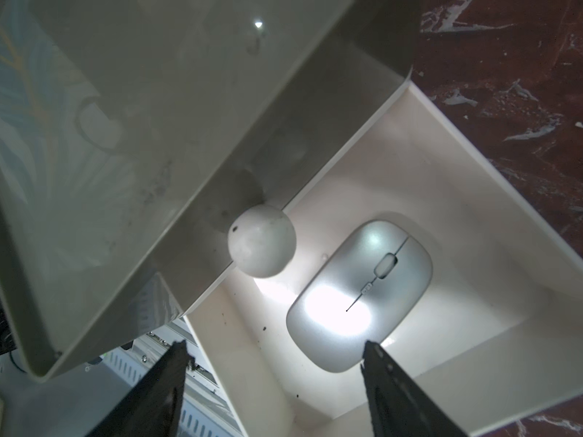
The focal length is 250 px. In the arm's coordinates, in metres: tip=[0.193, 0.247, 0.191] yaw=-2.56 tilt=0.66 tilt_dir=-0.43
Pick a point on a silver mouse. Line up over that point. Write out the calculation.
Silver mouse: pixel (360, 295)
Where the gripper would land: (323, 299)
Gap right in the image ≈ 0.026 m
Gap up in the image ≈ 0.005 m
Image right, in the arm's axes = (cos(yaw), sin(yaw)) = (cos(-2.56), sin(-2.56)) = (-0.836, -0.549)
Image up, in the arm's axes = (-sin(yaw), cos(yaw)) = (0.549, -0.836)
Move = gap right × image right + gap up × image up = 0.026 × (-0.836, -0.549) + 0.005 × (0.549, -0.836) = (-0.019, -0.018) m
New position = tip + move = (0.193, 0.247) + (-0.019, -0.018) = (0.174, 0.229) m
Length of the move = √((-0.019)² + (-0.018)²) = 0.026 m
Lined up before the move (within 0.02 m)? 0.026 ≥ 0.02, so no
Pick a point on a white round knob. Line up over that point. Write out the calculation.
White round knob: pixel (261, 240)
Where the gripper would land: (323, 299)
Gap right in the image ≈ -0.001 m
Gap up in the image ≈ 0.042 m
Image right, in the arm's axes = (cos(yaw), sin(yaw)) = (cos(-2.56), sin(-2.56)) = (-0.836, -0.549)
Image up, in the arm's axes = (-sin(yaw), cos(yaw)) = (0.549, -0.836)
Move = gap right × image right + gap up × image up = -0.001 × (-0.836, -0.549) + 0.042 × (0.549, -0.836) = (0.024, -0.035) m
New position = tip + move = (0.193, 0.247) + (0.024, -0.035) = (0.217, 0.212) m
Length of the move = √(0.024² + (-0.035)²) = 0.042 m
Lined up before the move (within 0.02 m)? 0.042 ≥ 0.02, so no
